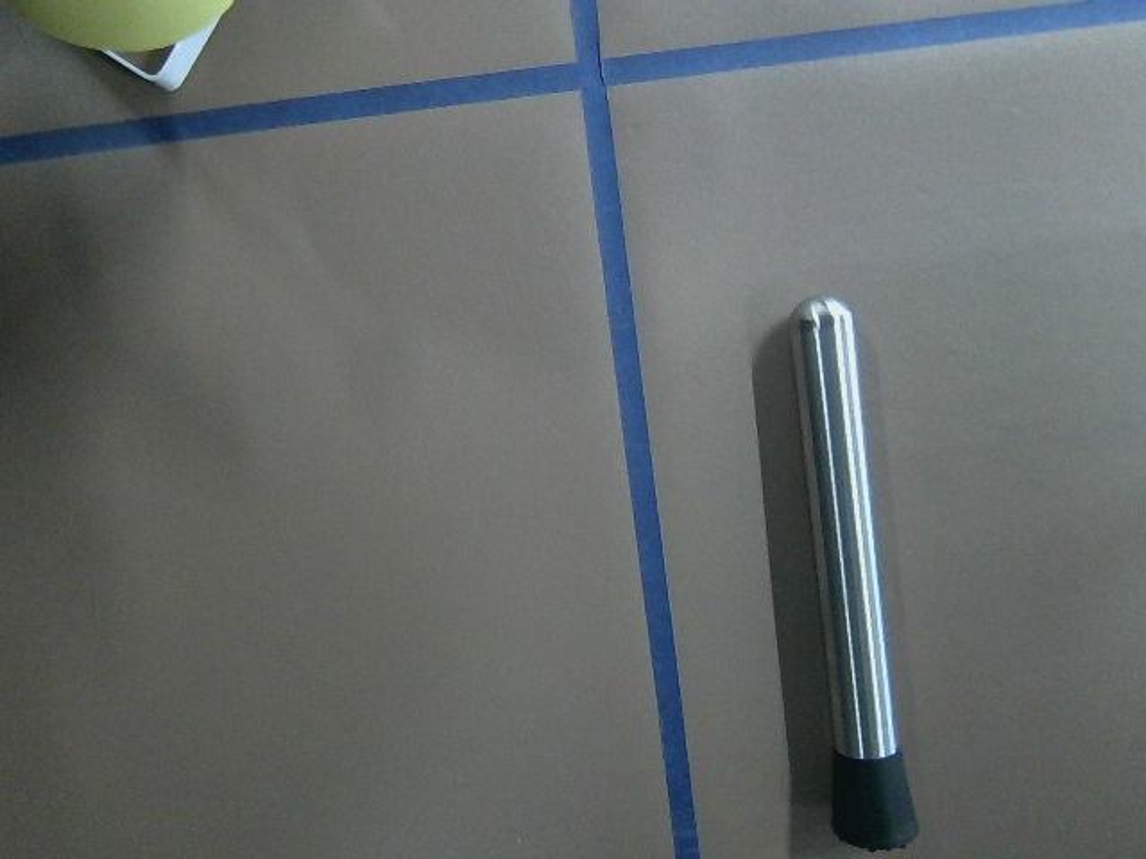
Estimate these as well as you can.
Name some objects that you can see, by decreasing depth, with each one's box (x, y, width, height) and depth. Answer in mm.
- silver metal rod: [793, 297, 106, 462], 302 mm
- white plastic part: [104, 20, 114, 71], 295 mm

